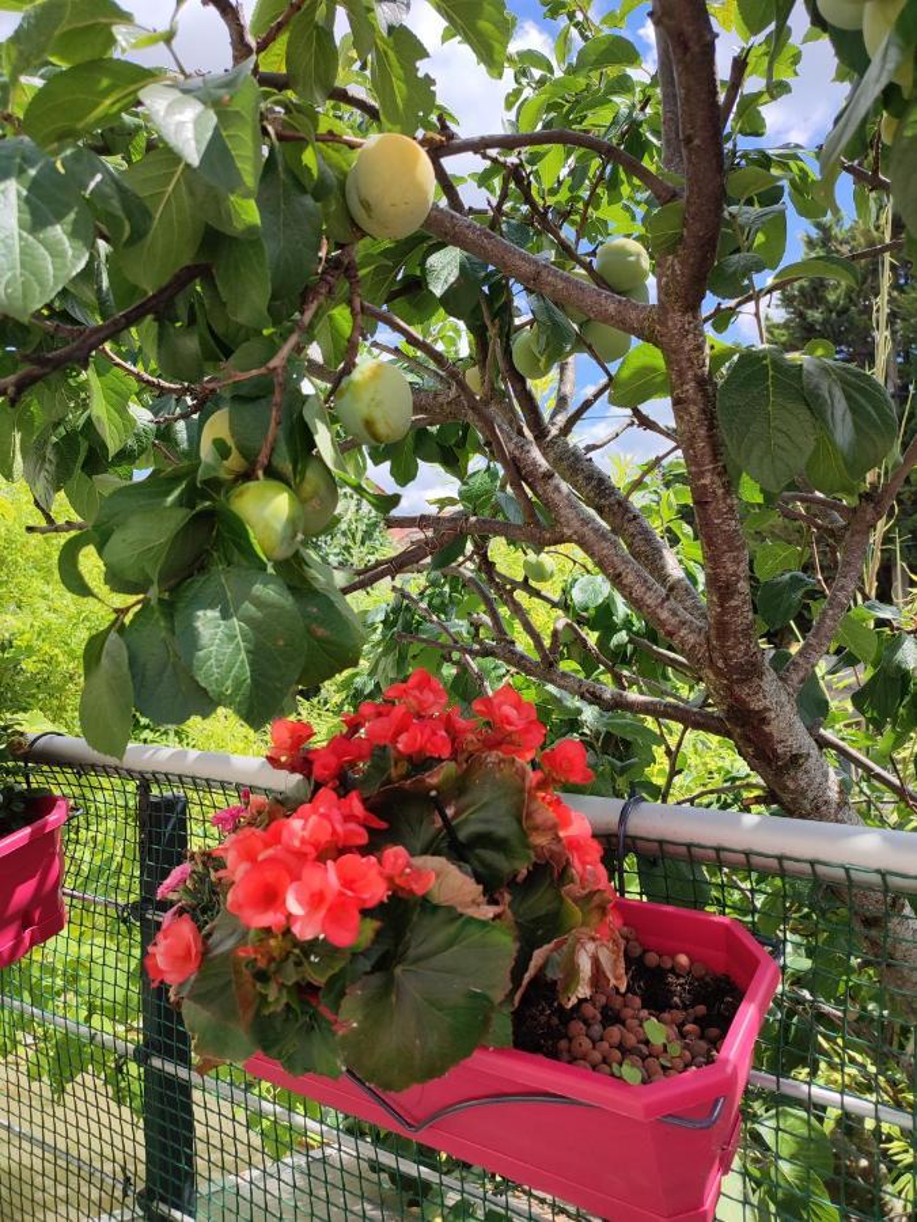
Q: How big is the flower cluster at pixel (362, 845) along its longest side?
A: 311 millimetres
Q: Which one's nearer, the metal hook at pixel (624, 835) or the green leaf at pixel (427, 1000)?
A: the green leaf
